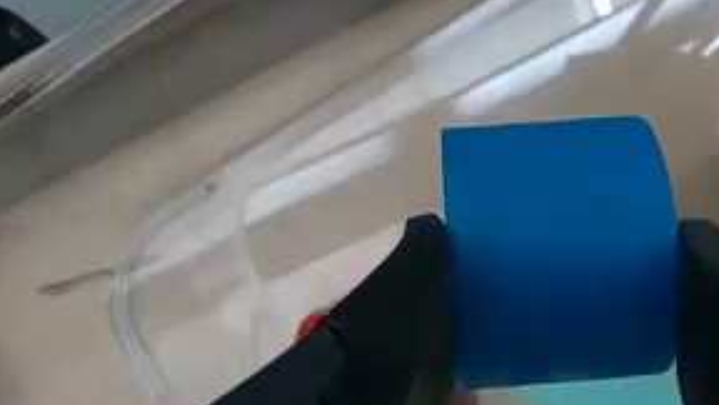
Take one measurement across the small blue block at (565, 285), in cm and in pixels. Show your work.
True size ≈ 3.5 cm
Endpoints: (553, 120), (572, 381)
Size in the image = √((572 - 553)² + (381 - 120)²) = 262 px
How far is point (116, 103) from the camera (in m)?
0.18
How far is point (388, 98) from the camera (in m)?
0.19
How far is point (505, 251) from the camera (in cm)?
9.8
